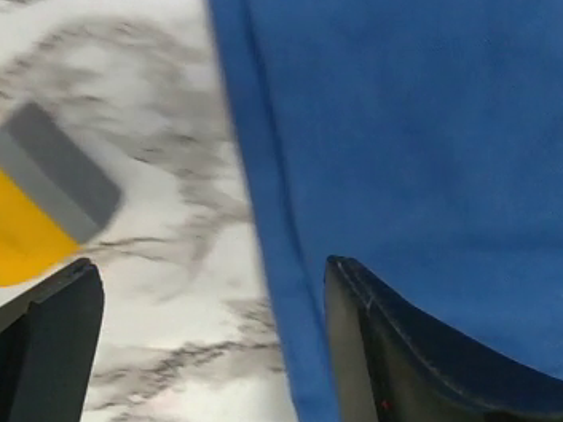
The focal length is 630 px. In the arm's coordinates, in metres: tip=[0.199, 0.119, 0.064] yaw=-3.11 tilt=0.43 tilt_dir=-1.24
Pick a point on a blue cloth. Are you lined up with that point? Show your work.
Blue cloth: at (479, 3)
Going straight down, the gripper lands at: (238, 181)
Gap right in the image ≈ 0.062 m
Gap up in the image ≈ 0.057 m
Image right, in the arm's axes = (cos(yaw), sin(yaw)) = (cos(-3.11), sin(-3.11)) = (-1.000, -0.032)
Image up, in the arm's axes = (-sin(yaw), cos(yaw)) = (0.032, -1.000)
Move = gap right * image right + gap up * image up = 0.062 * (-1.000, -0.032) + 0.057 * (0.032, -1.000) = (-0.060, -0.059) m
New position = tip + move = (0.199, 0.119) + (-0.060, -0.059) = (0.139, 0.060) m
Distance to move = sqrt((-0.060)^2 + (-0.059)^2) = 0.084 m
Lined up (within 0.02 m)? 0.084 >= 0.02, so no
